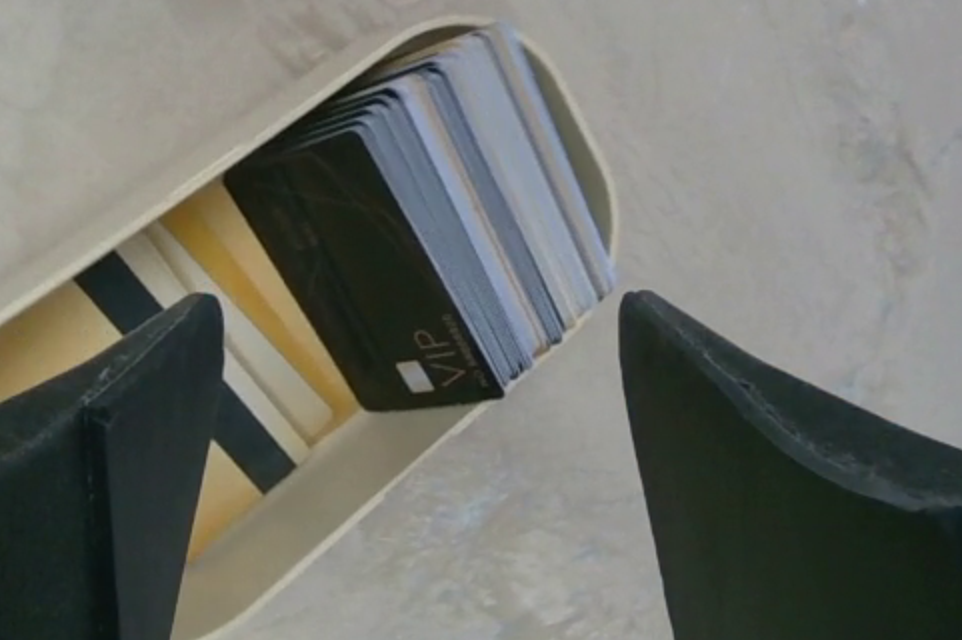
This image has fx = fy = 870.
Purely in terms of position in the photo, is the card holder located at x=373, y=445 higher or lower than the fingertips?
lower
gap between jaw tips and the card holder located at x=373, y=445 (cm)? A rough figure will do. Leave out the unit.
12
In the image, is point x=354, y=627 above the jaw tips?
no
